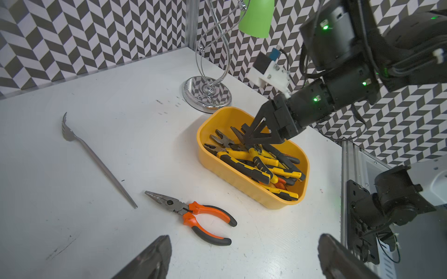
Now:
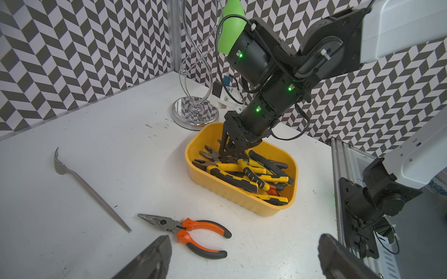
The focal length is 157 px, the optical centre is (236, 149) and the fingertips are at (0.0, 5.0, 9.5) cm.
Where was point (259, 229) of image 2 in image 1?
[264, 221]
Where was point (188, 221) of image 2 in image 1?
[195, 205]
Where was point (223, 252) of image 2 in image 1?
[227, 239]
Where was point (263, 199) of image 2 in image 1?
[272, 192]
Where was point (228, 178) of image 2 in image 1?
[239, 166]
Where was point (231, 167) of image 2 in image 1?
[241, 155]
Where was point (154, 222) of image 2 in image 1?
[161, 201]
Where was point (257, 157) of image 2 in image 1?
[270, 148]
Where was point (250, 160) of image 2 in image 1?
[263, 150]
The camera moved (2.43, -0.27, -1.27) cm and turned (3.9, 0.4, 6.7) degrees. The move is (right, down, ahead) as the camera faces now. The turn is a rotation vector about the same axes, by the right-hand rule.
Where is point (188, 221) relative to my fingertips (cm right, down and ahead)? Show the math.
Match in image 1: (195, 205)
Lens distortion: small
With the camera's turn undone = (195, 205) rotated by (-3.9, -0.4, -6.7) degrees = (200, 222)
Disparity in x = 200 - 188 = 12 px
Pixels from centre = 200 - 236 = -36 px
Depth = (focal length * move right - pixels from centre * move ahead) / disparity = (157 * 2.43 - (-36) * (-1.27)) / 12 = (381.51 - 45.72) / 12 = 335.79 / 12 = 28.0 cm
Right of the camera: about -8.7 cm
Down from the camera: about 12.1 cm
From the fingertips = (right, down, depth) - fingertips = (-8.7, 12.1, 28.0) - (0.0, 5.0, 9.5) = (-8.7, 7.1, 18.5) cm
Is that point where the fingertips would close? no
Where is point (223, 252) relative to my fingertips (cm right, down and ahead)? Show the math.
Match in image 1: (227, 239)
Lens distortion: small
With the camera's turn undone = (227, 239) rotated by (-3.9, -0.4, -6.7) degrees = (237, 254)
Disparity in x = 237 - 223 = 14 px
Pixels from centre = 237 - 236 = 1 px
Depth = (focal length * move right - pixels from centre * move ahead) / disparity = (157 * 2.43 - 1 * (-1.27)) / 14 = (381.51 - (-1.27)) / 14 = 382.78 / 14 = 27.3 cm
Right of the camera: about -2.5 cm
Down from the camera: about 16.7 cm
From the fingertips = (right, down, depth) - fingertips = (-2.5, 16.7, 27.3) - (0.0, 5.0, 9.5) = (-2.5, 11.7, 17.8) cm
Is that point where the fingertips would close? no
